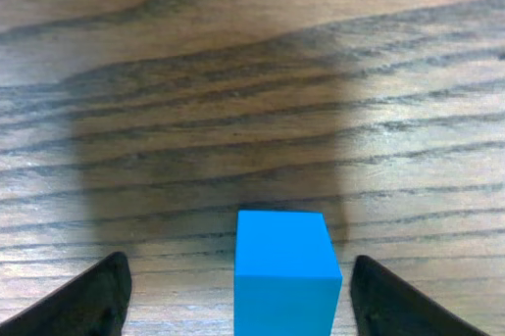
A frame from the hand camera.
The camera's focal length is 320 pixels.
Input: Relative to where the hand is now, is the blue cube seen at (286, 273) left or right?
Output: right
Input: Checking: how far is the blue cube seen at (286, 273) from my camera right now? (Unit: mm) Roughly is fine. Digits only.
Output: 72
